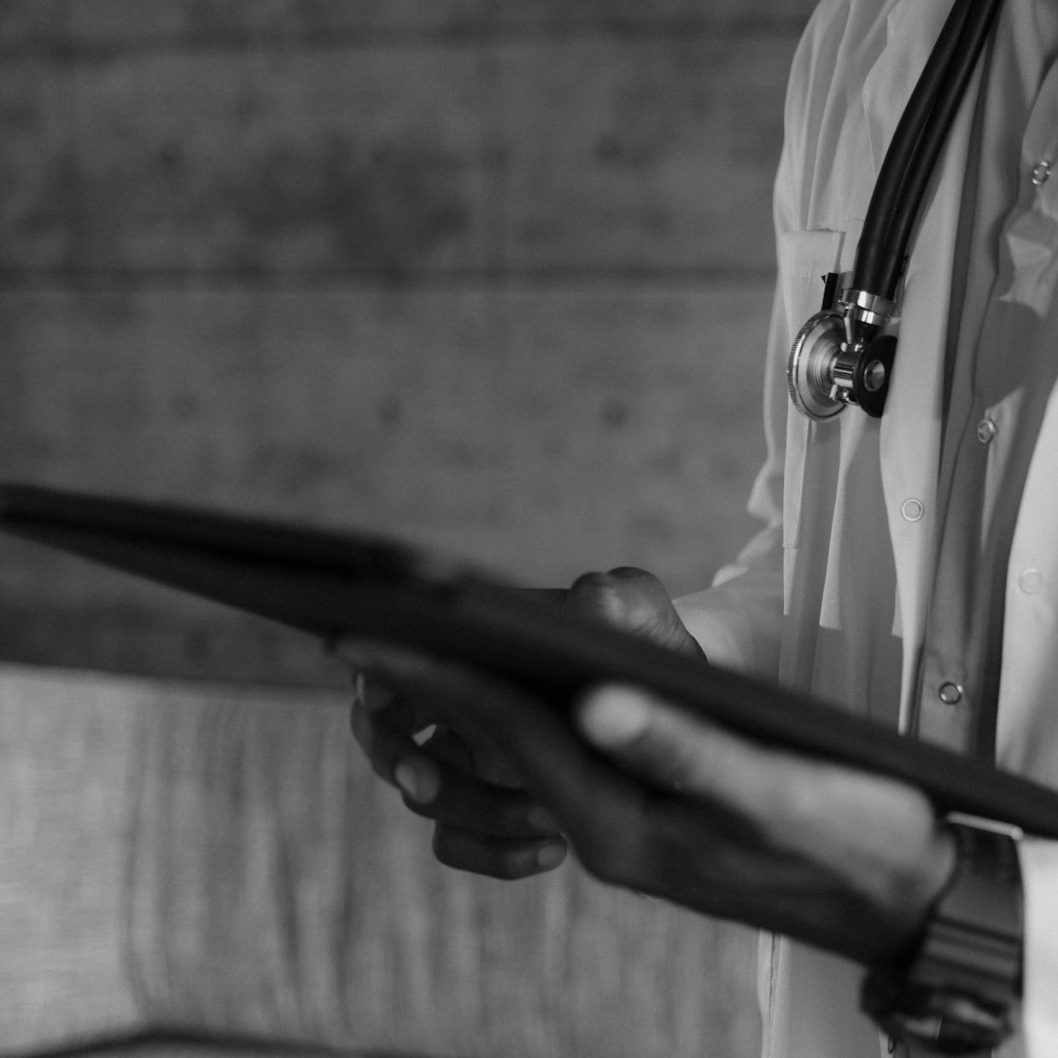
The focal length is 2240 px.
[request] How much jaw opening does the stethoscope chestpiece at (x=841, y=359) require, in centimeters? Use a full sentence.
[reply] The span of the stethoscope chestpiece at (x=841, y=359) from edge to edge is 4.1 cm.
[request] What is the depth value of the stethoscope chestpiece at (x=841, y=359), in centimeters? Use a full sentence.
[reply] The camera sees the stethoscope chestpiece at (x=841, y=359) at a depth of 88.0 cm.
